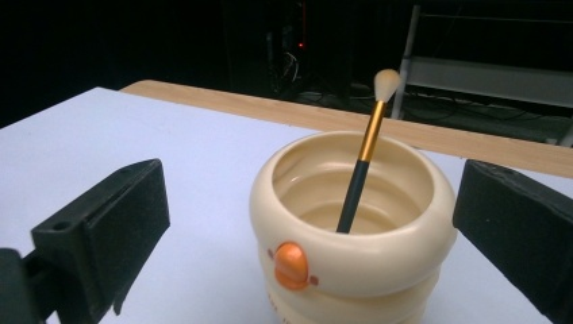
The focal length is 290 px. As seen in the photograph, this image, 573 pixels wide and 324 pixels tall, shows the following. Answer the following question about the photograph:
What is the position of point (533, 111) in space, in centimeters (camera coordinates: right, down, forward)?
(141.0, -28.7, 166.4)

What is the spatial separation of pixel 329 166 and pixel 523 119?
2.053 metres

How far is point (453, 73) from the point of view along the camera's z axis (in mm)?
1415

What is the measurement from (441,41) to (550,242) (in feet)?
5.160

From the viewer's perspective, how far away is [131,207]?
0.070 metres

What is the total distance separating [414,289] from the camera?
0.445 ft

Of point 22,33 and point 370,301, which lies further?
point 22,33

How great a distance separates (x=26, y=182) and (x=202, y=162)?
0.637ft

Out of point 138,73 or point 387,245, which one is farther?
point 138,73

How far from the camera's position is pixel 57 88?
1135mm

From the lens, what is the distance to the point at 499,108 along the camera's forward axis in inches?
71.20

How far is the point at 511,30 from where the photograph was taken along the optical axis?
122.4 centimetres

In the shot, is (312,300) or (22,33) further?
(22,33)

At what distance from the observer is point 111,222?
63 millimetres

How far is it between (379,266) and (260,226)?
0.179ft

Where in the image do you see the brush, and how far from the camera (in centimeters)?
(365, 162), 16.3 centimeters

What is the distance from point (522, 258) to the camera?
0.070 m

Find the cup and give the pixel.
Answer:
(356, 230)

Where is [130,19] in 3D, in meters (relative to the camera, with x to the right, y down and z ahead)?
(-0.682, -0.621, 1.274)

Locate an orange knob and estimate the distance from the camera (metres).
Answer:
[291,263], 0.118 metres
